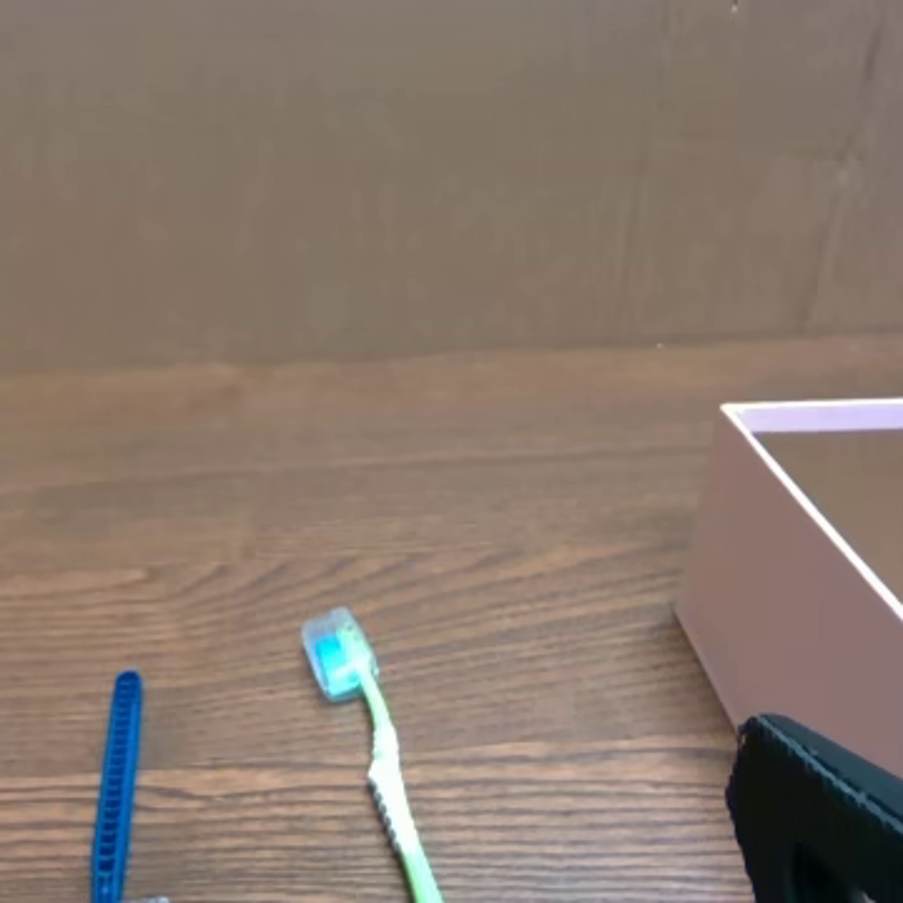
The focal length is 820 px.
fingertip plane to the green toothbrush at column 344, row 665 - 181 mm.
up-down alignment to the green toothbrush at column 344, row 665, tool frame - Down: 144 mm.
